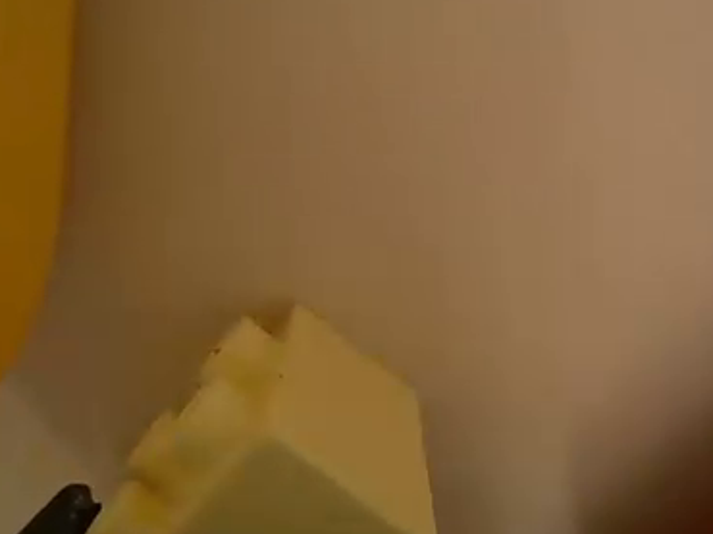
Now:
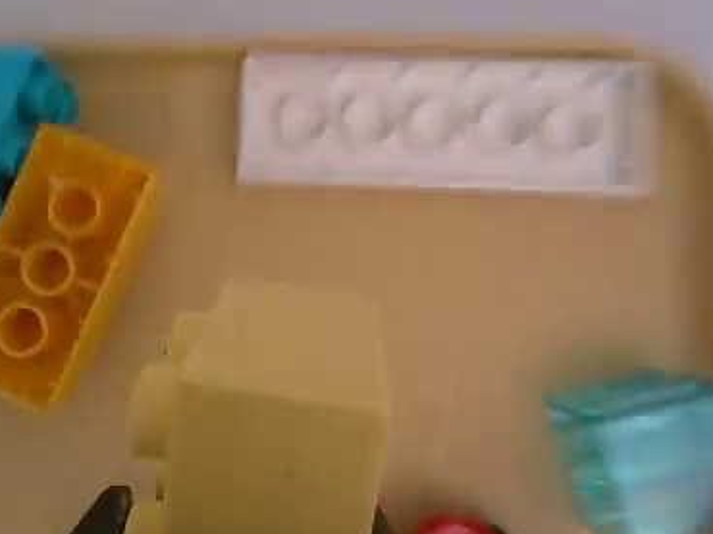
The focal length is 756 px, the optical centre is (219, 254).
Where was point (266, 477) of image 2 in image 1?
moved
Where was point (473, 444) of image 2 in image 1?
out of view
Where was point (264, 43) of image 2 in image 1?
out of view
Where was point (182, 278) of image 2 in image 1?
[183, 8]
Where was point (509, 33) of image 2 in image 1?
out of view
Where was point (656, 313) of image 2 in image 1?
out of view
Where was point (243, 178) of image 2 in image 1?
out of view
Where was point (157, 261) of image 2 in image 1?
out of view
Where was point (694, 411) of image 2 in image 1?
out of view
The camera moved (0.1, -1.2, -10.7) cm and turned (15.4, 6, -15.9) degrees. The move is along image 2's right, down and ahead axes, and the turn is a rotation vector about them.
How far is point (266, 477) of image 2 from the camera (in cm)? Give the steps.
Match in image 1: it moved, so can't triangulate
Estimated depth ≈ 7.3 cm
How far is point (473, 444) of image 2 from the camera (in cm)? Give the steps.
Match in image 1: out of view, so can't triangulate
Estimated depth ≈ 18.8 cm
